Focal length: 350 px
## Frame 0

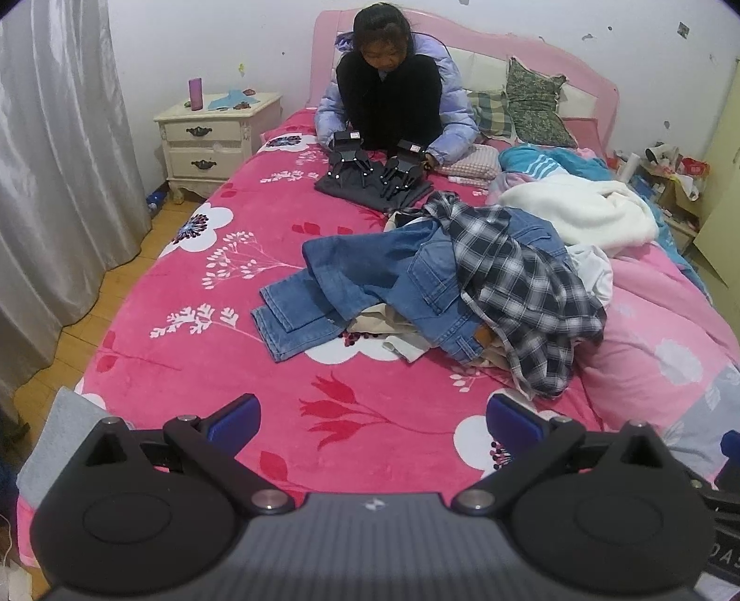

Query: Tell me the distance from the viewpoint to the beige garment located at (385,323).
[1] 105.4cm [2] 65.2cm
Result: [2]
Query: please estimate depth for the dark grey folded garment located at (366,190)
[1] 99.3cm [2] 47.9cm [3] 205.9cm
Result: [1]
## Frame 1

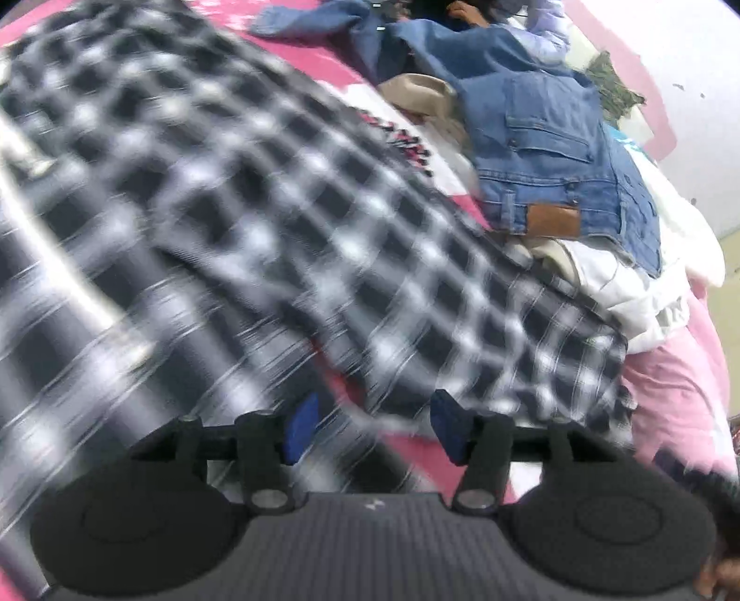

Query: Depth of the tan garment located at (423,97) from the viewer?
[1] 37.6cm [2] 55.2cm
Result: [1]
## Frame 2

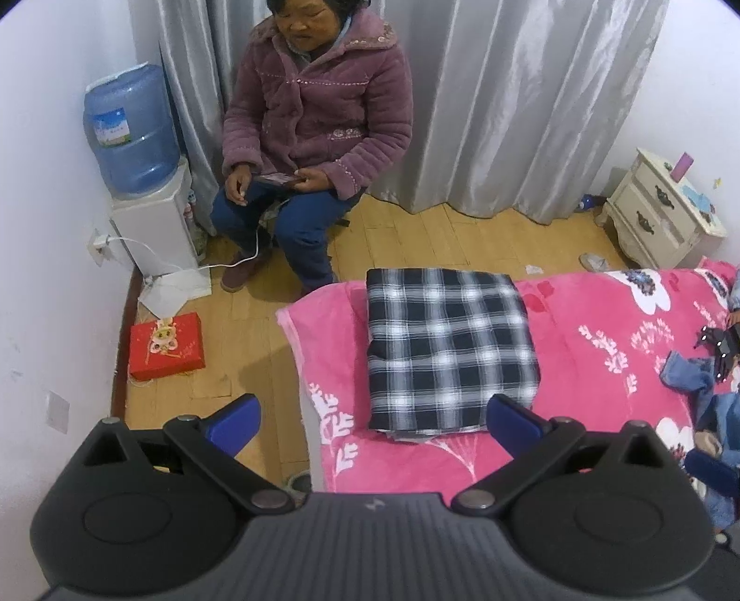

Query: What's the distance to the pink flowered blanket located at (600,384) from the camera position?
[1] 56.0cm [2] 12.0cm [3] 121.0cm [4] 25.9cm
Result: [1]
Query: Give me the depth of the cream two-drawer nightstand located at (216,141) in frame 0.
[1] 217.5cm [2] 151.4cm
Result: [2]
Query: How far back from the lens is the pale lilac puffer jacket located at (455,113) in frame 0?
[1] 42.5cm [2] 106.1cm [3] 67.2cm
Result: [2]
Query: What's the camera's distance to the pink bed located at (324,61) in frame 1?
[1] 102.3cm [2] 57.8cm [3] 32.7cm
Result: [3]
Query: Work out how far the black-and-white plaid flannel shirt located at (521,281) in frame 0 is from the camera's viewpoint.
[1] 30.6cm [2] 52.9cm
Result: [2]
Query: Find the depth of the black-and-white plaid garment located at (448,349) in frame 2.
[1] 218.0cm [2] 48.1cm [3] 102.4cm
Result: [2]
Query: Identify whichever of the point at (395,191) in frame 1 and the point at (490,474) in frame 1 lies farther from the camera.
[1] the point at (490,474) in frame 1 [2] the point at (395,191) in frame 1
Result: [2]
